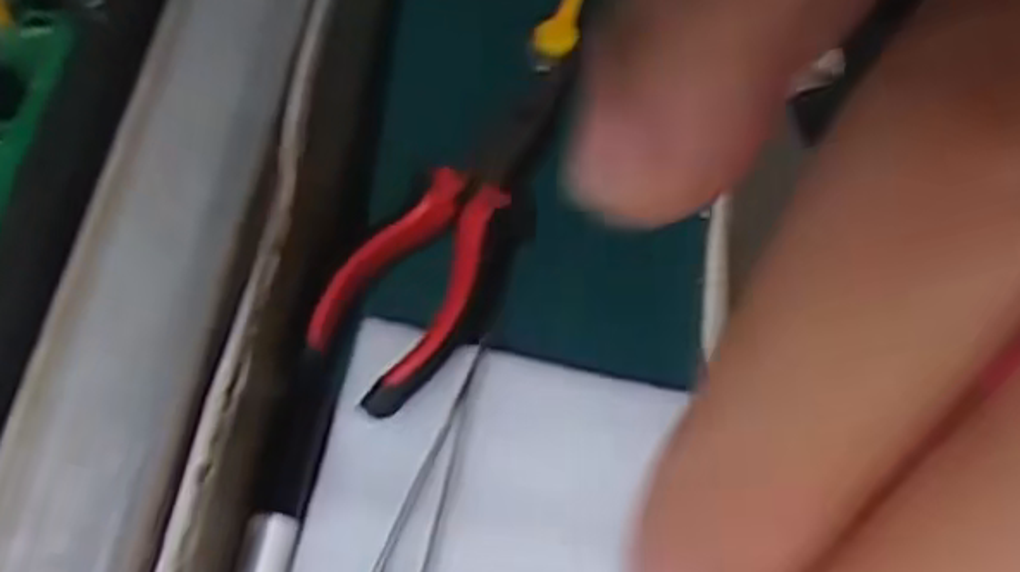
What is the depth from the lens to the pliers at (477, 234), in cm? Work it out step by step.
Opposite edges: (578, 62), (306, 341)
Physical size across the line of sight: about 13.7 cm
Size in pixels = sqrt((578 - 306)^2 + (341 - 62)^2) = 390 px
Focal length: about 1020 px
Distance = focal length * physical size / size in pixels = 1020 * 13.7 / 390 = 35.8 cm
